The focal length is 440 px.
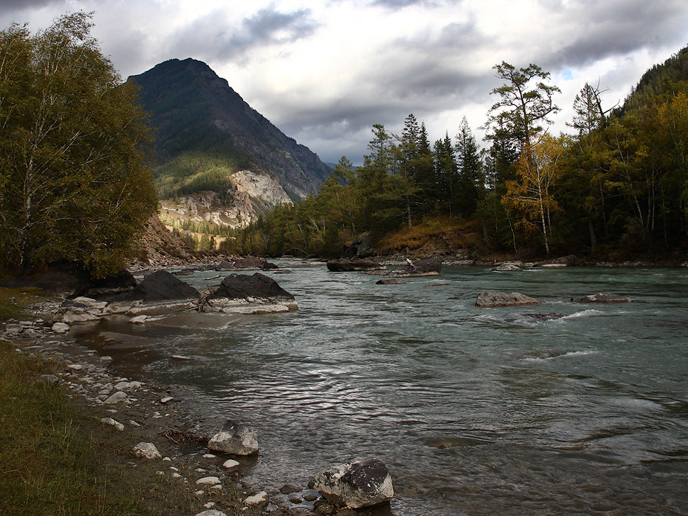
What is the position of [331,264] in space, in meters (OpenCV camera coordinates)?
(-1.41, 0.83, 53.90)

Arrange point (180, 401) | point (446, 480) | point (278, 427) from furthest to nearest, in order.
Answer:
point (180, 401) > point (278, 427) > point (446, 480)

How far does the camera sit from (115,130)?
26.2 m

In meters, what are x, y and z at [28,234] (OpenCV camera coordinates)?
(-15.99, -1.21, 22.75)

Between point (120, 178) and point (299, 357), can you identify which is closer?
point (299, 357)

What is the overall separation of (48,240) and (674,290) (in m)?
32.0

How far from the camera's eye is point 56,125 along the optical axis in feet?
78.7

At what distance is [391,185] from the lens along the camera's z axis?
240ft

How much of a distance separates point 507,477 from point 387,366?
5.39 meters

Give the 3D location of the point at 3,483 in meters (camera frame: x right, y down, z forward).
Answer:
(-2.75, 1.83, 3.63)

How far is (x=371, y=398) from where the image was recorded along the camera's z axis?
8.01 meters

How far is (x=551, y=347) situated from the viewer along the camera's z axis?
1112cm

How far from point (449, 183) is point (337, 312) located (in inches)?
2221

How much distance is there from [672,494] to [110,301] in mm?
23255

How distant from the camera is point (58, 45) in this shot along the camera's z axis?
1010 inches

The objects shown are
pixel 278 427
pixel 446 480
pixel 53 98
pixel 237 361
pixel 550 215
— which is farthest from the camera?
pixel 550 215

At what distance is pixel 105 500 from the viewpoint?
3.81 meters

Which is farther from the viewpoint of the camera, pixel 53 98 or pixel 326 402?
pixel 53 98

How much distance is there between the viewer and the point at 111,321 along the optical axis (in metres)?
17.8

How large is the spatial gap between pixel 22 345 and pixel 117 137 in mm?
18884

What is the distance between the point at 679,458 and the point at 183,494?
19.0 ft

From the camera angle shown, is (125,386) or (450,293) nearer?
(125,386)

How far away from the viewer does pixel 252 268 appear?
62353mm
